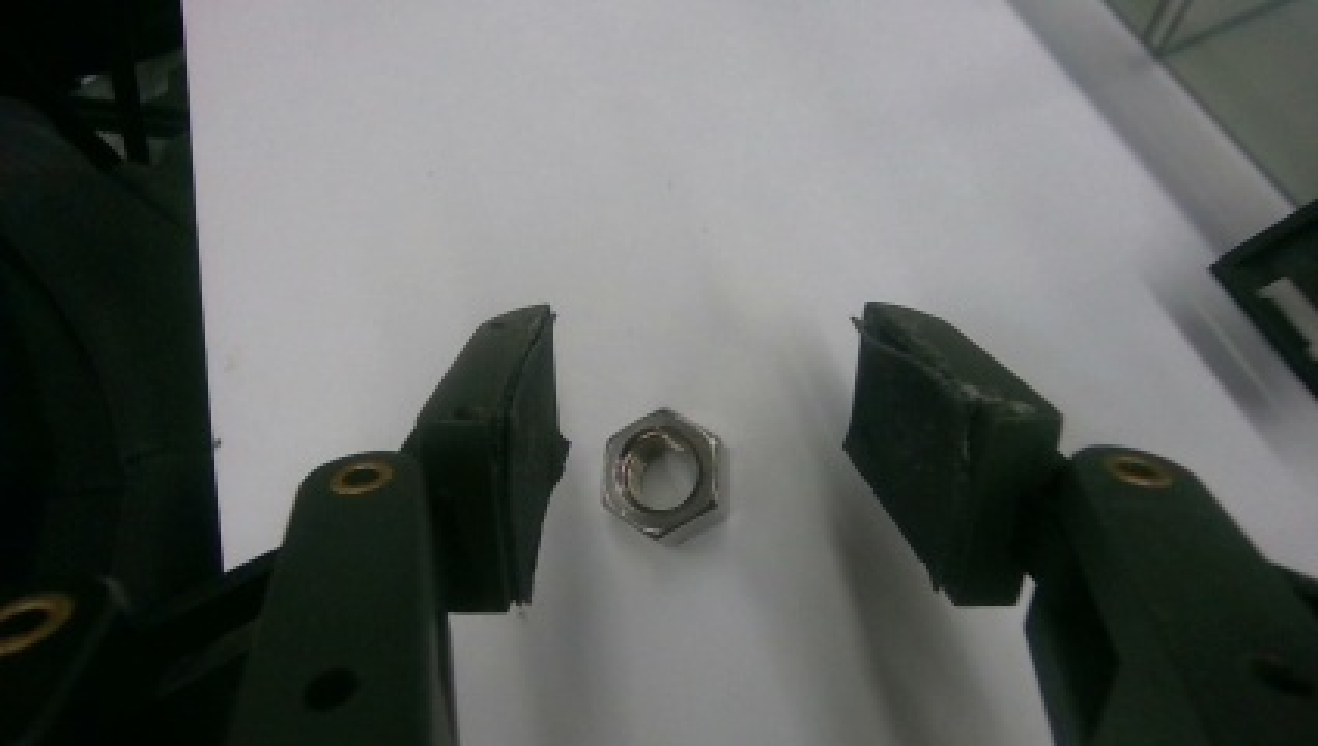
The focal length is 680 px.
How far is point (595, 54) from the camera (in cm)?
16.7
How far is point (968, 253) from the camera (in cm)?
12.5
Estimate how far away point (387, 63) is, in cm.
18.7
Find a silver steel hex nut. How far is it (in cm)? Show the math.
Pixel: (660, 433)
Edges: (665, 411), (665, 542)
Span in pixels = 542 − 411 = 131 px
Real span ≈ 2.2 cm
Depth = focal length × real span / span in pixels = 680 × 2.2 / 131 = 11.4 cm
